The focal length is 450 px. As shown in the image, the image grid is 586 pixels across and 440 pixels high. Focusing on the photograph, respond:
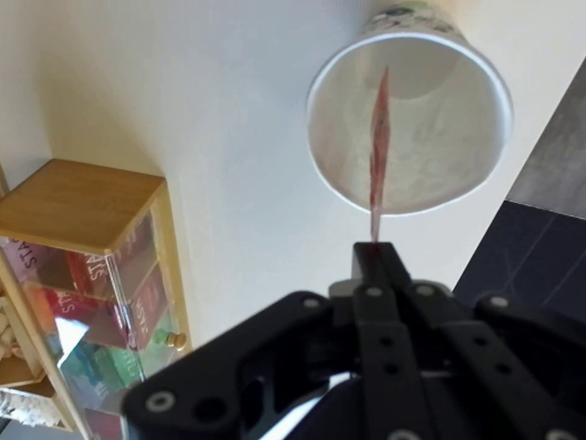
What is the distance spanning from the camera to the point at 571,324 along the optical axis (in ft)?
0.366

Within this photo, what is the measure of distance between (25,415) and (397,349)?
64.3 centimetres

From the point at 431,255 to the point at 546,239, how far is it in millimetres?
1127

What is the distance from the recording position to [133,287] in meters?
0.351

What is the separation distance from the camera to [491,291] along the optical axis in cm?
146.4

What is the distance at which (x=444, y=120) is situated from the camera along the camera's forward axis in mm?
259

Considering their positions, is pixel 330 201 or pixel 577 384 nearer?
pixel 577 384

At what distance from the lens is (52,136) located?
1.270ft

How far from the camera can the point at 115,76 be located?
0.340 meters

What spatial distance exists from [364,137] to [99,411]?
1.293 ft

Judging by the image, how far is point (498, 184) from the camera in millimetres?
326

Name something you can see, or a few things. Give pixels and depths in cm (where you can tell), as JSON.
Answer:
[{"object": "glass-lidded tea box", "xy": [97, 293]}, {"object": "sachet", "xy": [379, 146]}, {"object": "cup", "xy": [449, 135], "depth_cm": 24.3}]

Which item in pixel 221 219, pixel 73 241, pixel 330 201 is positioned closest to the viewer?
pixel 73 241

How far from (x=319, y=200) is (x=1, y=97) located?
276mm

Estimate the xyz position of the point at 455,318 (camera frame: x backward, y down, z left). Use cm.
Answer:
(-11.2, 2.5, -4.0)

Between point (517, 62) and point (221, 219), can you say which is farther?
point (221, 219)

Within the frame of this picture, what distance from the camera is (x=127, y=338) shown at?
1.222ft

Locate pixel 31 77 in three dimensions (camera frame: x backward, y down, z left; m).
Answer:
(-0.354, -0.112, 0.207)
